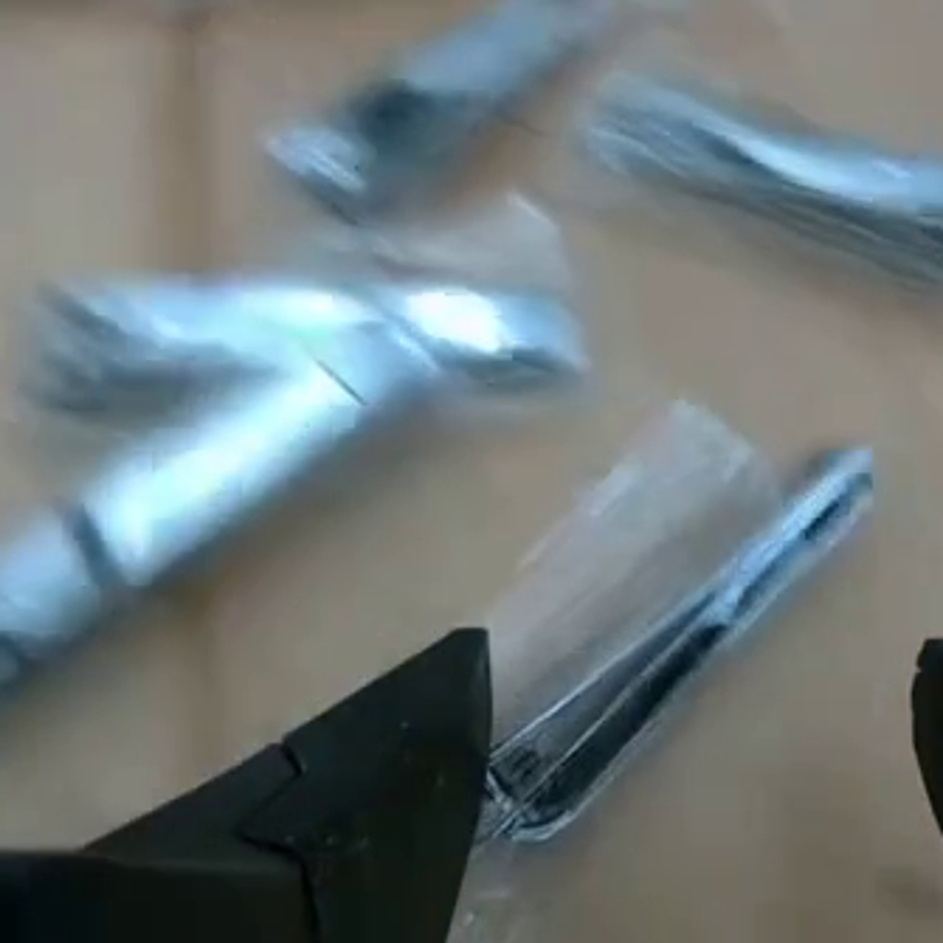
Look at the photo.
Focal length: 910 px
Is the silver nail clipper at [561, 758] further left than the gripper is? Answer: yep
